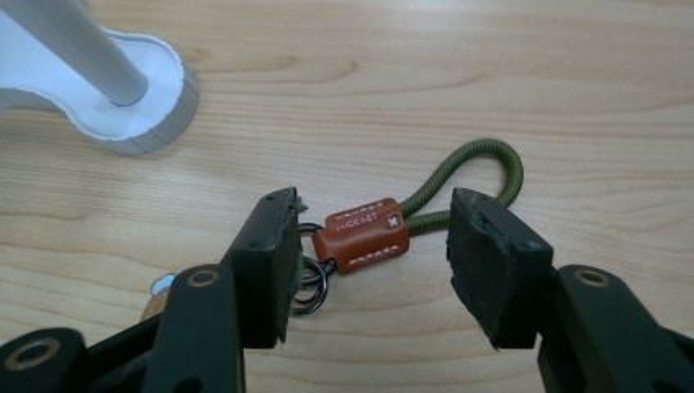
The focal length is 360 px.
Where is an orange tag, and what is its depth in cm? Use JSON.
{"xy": [362, 238], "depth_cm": 15.0}
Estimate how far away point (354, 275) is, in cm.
15.8
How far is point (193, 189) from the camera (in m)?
0.171
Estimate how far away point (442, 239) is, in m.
0.162
